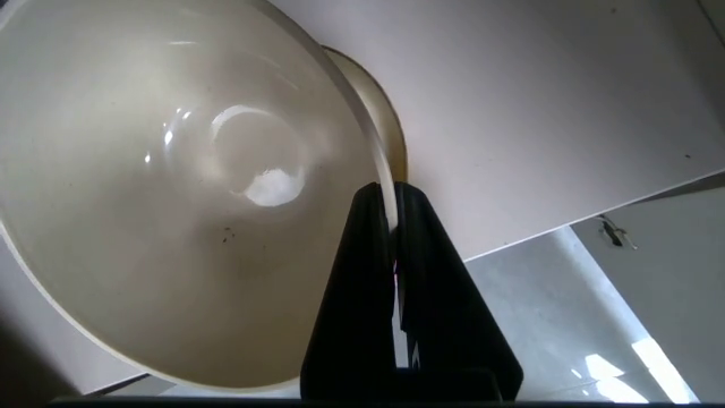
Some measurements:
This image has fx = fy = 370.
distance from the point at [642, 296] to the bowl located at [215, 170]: 39.6 cm
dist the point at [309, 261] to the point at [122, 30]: 11.9 cm
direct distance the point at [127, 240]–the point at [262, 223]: 6.1 cm
